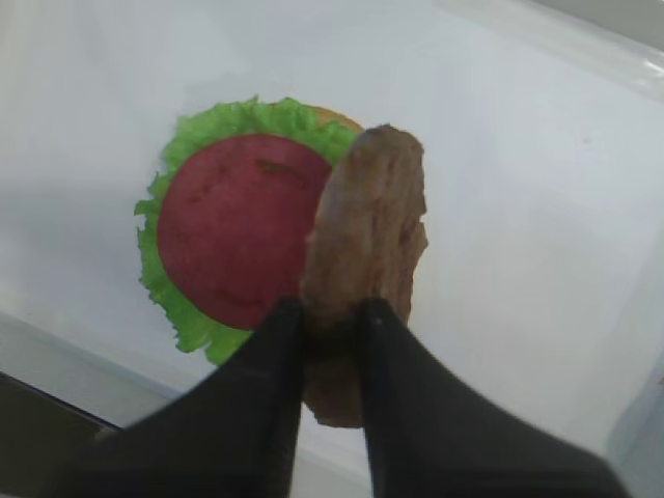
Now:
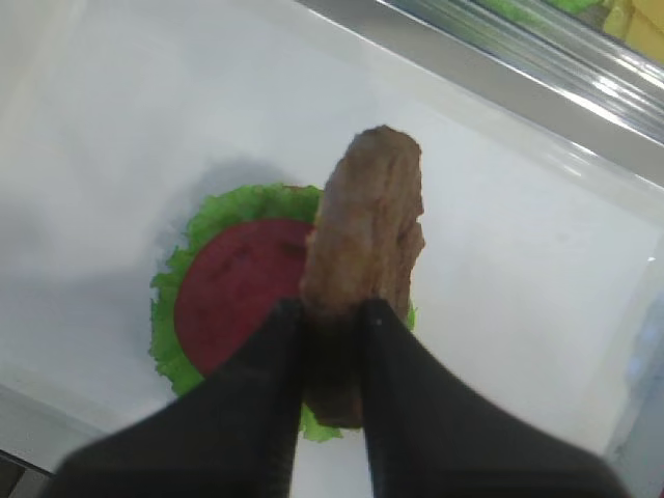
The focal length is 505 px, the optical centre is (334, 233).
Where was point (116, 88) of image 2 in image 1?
[93, 13]
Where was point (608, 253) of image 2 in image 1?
[649, 157]
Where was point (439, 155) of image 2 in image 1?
[439, 55]
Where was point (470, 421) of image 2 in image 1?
on the gripper
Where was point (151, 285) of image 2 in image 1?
[136, 213]
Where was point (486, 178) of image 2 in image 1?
[495, 78]
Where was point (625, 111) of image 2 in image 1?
out of view
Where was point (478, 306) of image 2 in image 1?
[490, 226]
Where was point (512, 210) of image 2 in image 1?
[528, 113]
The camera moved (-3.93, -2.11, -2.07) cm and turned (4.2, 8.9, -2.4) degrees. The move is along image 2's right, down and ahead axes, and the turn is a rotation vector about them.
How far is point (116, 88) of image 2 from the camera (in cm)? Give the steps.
Same point in image 1: (93, 13)
Lens distortion: small
With the camera's turn undone = (93, 13) rotated by (-4.2, -8.9, 2.4) degrees = (7, 26)
Parallax in x = 7 - 116 = -109 px
Pixels from centre = 7 - 334 = -327 px
Depth = (focal length * move right - pixels from centre * move ahead) / parallax = (505 * (-3.93) - (-327) * (-2.07)) / (-109) = (-1984.65 - 676.89) / (-109) = -2661.54 / (-109) = 24.4 cm
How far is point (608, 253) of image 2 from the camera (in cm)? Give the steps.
Same point in image 1: (649, 157)
Lens distortion: small
With the camera's turn undone = (649, 157) rotated by (-4.2, -8.9, 2.4) degrees = (549, 210)
Parallax in x = 549 - 608 = -59 px
Pixels from centre = 549 - 334 = 215 px
Depth = (focal length * move right - pixels from centre * move ahead) / parallax = (505 * (-3.93) - 215 * (-2.07)) / (-59) = (-1984.65 - (-445.05)) / (-59) = -1539.6 / (-59) = 26.1 cm
